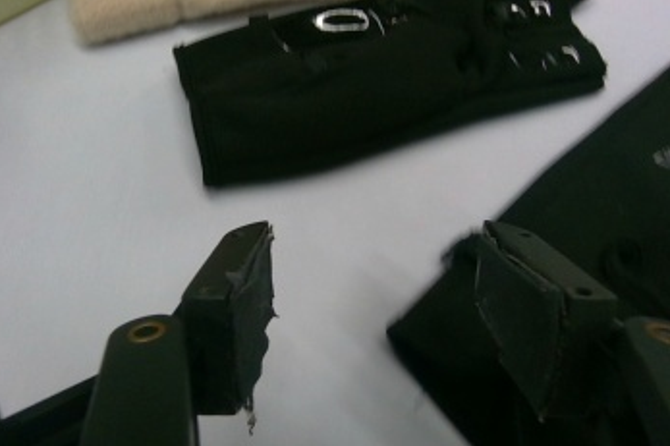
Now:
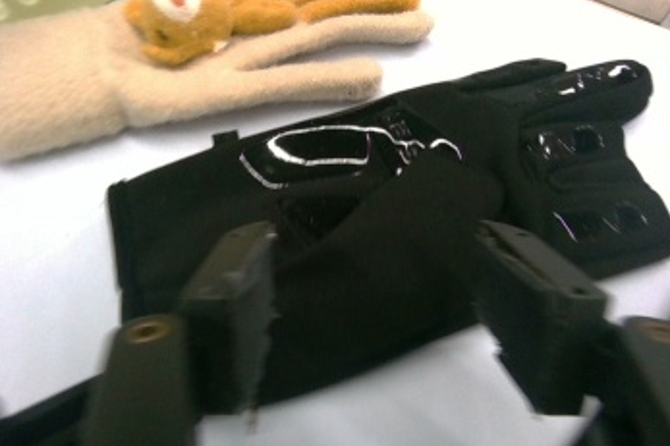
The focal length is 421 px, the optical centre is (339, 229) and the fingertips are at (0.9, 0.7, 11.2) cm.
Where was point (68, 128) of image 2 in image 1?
[139, 14]
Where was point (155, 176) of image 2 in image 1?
[209, 42]
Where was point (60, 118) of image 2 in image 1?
[134, 5]
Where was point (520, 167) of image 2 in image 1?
[484, 24]
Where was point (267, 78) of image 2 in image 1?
out of view
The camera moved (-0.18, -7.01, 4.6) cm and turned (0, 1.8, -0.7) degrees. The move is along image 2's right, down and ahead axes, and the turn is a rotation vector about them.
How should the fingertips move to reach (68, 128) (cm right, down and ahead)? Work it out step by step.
In image 1: (139, 14)
Lens distortion: small
Without the rotation = (139, 14) rotated by (0, -1.8, 0.7) degrees = (125, 8)
Shift in y = 8 − 128 = -120 px
Pixels from centre = 8 − 229 = -221 px
Depth = (focal length × move down − pixels from centre × move ahead) ÷ shift = (421 × (-7.01) − (-221) × 4.6) ÷ (-120) = (-2951.21 − (-1016.6)) ÷ (-120) = -1934.61 ÷ (-120) = 16.1 cm
Right of the camera = (x − centre x) × depth ÷ focal length = (68 − 339) × 16.1 ÷ 421 = -10.4 cm
Down from the camera = (y − centre y) × depth ÷ focal length = (128 − 229) × 16.1 ÷ 421 = -3.9 cm
From the fingertips = (right, down, depth) − fingertips = (-10.4, -3.9, 16.1) − (0.9, 0.7, 11.2) = (-11.3, -4.6, 4.9) cm
Would closing now pinch that exact spot? no
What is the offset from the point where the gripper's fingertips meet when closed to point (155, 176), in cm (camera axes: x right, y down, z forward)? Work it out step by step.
In image 1: (209, 42)
Lens distortion: small
Without the rotation = (209, 42) rotated by (0, -1.8, 0.7) degrees = (197, 38)
Shift in y = 38 − 176 = -138 px
Pixels from centre = 38 − 229 = -191 px
Depth = (focal length × move down − pixels from centre × move ahead) ÷ shift = (421 × (-7.01) − (-191) × 4.6) ÷ (-138) = (-2951.21 − (-878.6)) ÷ (-138) = -2072.61 ÷ (-138) = 15.0 cm
Right of the camera = (x − centre x) × depth ÷ focal length = (155 − 339) × 15.0 ÷ 421 = -6.6 cm
Down from the camera = (y − centre y) × depth ÷ focal length = (176 − 229) × 15.0 ÷ 421 = -1.9 cm
From the fingertips = (right, down, depth) − fingertips = (-6.6, -1.9, 15.0) − (0.9, 0.7, 11.2) = (-7.5, -2.6, 3.8) cm
Would closing now pinch that exact spot? no
